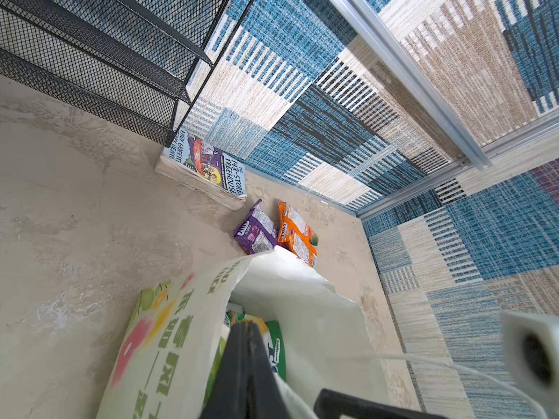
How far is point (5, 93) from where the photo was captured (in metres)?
0.305

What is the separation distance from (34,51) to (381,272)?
1.072m

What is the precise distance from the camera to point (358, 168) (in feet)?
2.546

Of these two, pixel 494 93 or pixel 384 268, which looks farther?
pixel 384 268

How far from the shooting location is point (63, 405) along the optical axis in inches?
9.31

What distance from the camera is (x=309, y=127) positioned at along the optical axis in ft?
1.990

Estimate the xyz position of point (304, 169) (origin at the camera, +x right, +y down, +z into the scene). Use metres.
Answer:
(0.071, -0.118, 0.736)

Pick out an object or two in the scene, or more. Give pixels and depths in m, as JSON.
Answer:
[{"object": "book", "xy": [209, 165], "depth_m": 0.504}]

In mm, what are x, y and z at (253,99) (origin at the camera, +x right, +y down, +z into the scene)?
(-62, -229, 510)

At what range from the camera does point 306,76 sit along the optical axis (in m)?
0.492

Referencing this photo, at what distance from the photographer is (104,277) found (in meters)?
0.310

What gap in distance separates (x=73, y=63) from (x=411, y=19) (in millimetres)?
597

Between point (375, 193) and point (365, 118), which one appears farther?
point (375, 193)

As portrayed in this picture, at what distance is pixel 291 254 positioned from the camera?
19.2 cm

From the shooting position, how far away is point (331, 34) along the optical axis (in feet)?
1.417

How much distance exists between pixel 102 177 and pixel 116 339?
0.797ft

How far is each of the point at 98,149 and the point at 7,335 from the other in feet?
0.921

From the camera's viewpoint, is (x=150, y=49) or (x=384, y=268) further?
(x=384, y=268)
